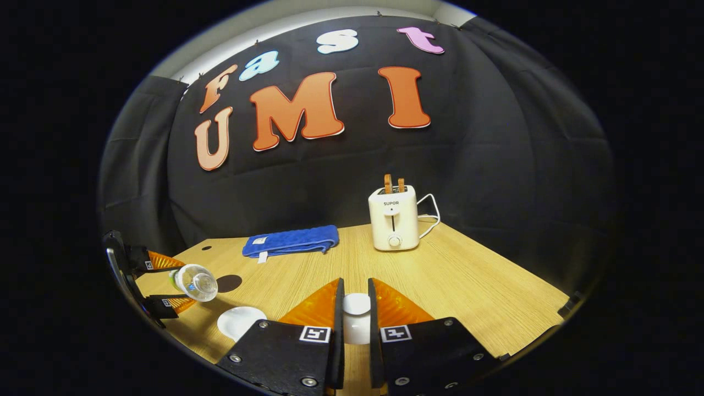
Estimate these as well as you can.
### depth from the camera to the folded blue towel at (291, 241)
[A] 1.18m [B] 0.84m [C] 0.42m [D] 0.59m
[D] 0.59m

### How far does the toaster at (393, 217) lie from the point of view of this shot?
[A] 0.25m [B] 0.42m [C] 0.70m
[B] 0.42m

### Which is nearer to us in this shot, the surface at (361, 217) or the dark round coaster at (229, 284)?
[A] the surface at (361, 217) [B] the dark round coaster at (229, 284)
[B] the dark round coaster at (229, 284)

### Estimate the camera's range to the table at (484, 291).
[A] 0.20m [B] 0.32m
[A] 0.20m

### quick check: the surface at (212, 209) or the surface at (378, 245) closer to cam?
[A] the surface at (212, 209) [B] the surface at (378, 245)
[B] the surface at (378, 245)

